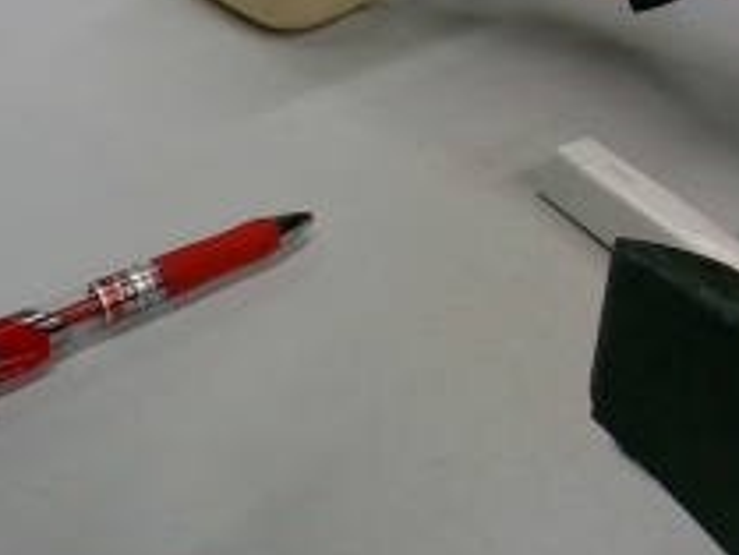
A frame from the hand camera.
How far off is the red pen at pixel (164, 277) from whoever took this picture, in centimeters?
20.1 cm
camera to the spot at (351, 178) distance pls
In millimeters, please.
265 mm
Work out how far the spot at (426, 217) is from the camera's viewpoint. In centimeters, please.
26.0 cm
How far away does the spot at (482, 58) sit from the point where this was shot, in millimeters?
350 mm
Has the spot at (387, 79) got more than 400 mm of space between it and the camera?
no
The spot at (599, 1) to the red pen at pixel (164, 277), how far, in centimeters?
32.2 cm
